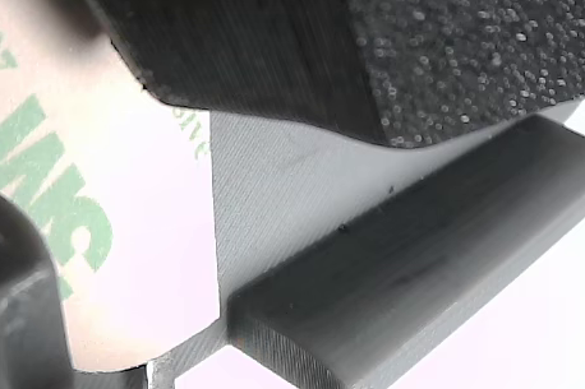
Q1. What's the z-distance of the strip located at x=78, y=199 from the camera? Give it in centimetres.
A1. 8.8 cm

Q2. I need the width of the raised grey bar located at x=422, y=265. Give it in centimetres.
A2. 2.3 cm

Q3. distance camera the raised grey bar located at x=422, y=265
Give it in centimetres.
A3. 12.9 cm

